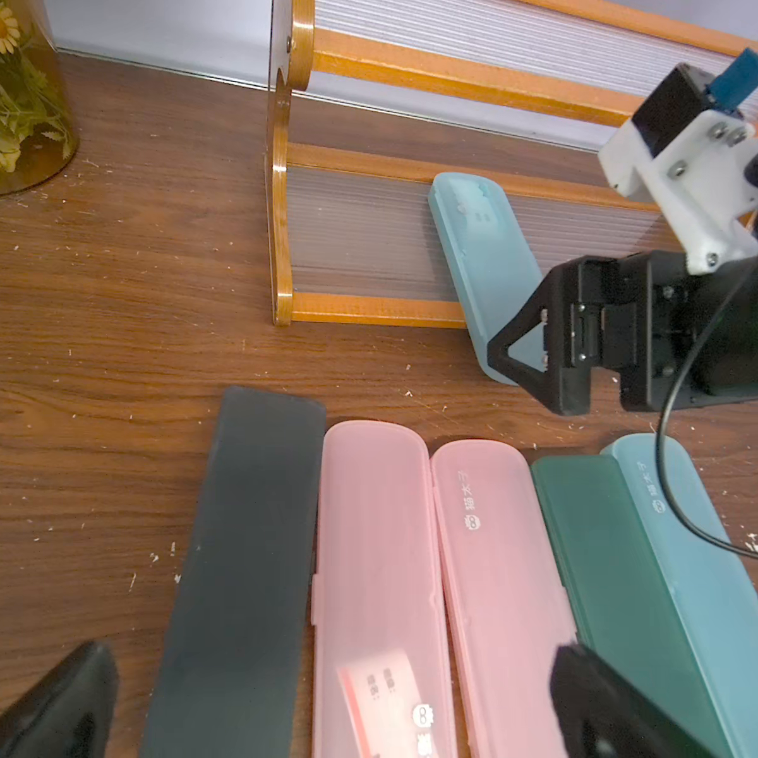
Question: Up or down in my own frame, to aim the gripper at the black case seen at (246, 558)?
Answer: To aim directly at the black case seen at (246, 558), the end effector must shift, in its own frame, down.

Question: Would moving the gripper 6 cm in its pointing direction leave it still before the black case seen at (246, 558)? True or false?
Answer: true

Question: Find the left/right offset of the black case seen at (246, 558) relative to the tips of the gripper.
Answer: 5.4 cm to the left to line up with the black case seen at (246, 558).

